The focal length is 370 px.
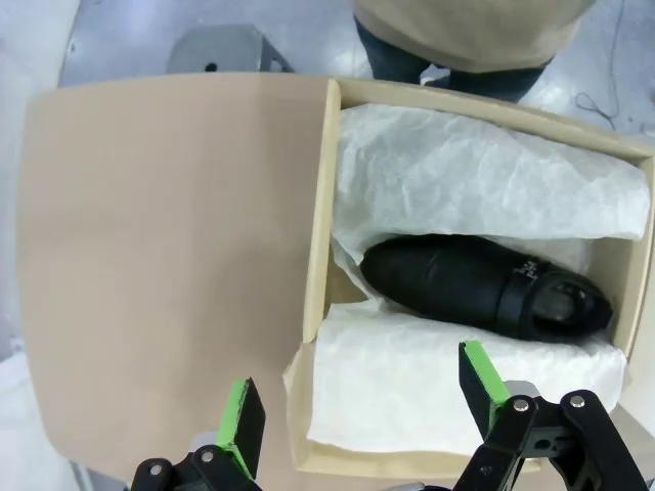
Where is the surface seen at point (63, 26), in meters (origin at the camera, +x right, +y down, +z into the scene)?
(-1.181, -1.046, 1.039)

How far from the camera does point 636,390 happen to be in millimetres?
377

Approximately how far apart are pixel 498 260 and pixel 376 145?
145 mm

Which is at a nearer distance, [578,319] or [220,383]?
[578,319]

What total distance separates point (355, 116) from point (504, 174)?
0.13m

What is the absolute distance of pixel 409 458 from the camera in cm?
42.3

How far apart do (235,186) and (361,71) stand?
0.98 meters

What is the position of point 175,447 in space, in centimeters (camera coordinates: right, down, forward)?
(-22.4, 25.5, 44.5)

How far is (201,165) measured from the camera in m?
0.39

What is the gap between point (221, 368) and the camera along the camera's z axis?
16.70 inches

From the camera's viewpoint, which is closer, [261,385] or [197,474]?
[197,474]

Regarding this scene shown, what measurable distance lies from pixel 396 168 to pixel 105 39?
1.54 metres

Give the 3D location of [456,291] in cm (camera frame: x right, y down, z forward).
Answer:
(10.4, 2.1, 30.2)

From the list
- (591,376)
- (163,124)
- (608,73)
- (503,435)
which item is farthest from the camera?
(608,73)

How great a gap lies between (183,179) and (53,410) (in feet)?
1.46

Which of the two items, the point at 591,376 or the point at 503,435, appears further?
the point at 591,376

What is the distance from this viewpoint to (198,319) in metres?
0.41

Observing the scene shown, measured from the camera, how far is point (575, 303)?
0.963ft

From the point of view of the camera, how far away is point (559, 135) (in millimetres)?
278

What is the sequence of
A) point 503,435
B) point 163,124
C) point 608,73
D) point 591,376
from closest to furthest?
point 503,435
point 591,376
point 163,124
point 608,73

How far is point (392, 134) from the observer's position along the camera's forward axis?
11.56 inches

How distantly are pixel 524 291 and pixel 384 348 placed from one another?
12.8 centimetres

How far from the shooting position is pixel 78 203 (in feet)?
1.30
